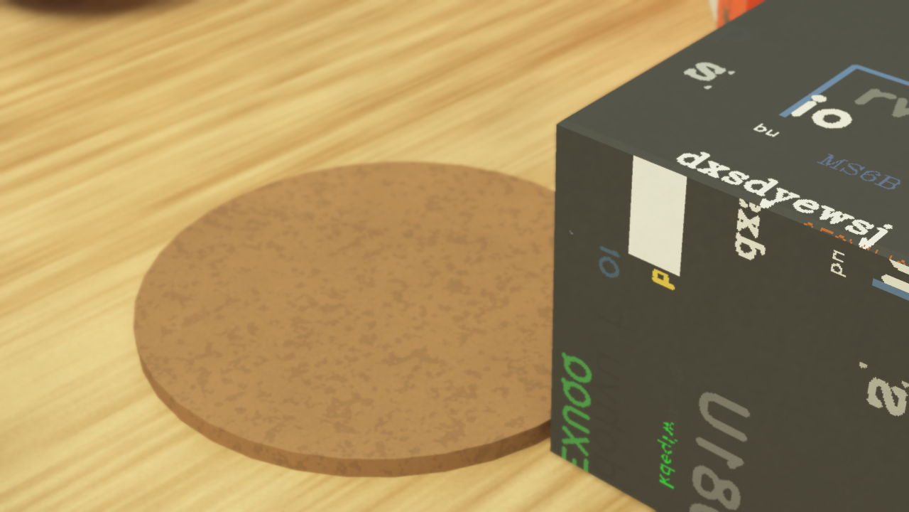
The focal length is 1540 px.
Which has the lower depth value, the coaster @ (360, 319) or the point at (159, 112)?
the coaster @ (360, 319)
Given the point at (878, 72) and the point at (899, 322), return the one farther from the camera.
the point at (878, 72)
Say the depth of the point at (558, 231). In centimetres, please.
23.3 centimetres
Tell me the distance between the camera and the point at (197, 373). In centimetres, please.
27.2 centimetres
